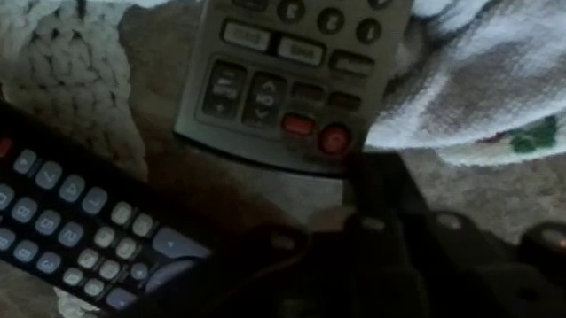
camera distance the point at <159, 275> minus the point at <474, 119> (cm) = 3.6
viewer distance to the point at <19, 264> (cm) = 22.0
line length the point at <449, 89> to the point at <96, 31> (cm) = 11.4
